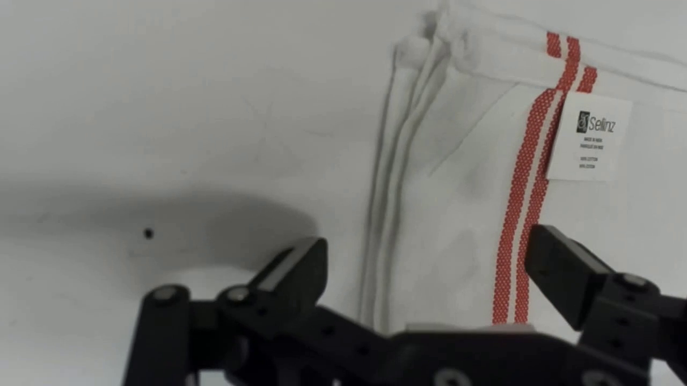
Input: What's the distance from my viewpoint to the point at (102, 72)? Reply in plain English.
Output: Close to 4.1 inches.
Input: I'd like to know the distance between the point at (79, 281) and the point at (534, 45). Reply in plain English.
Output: Best guess: 7.5 inches.
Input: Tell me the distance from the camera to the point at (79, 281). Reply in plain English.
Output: Depth: 4.5 inches.
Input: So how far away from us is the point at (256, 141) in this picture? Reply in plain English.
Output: It's 5.0 inches away.
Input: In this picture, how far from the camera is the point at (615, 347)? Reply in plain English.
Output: The camera is 3.3 inches from the point at (615, 347).
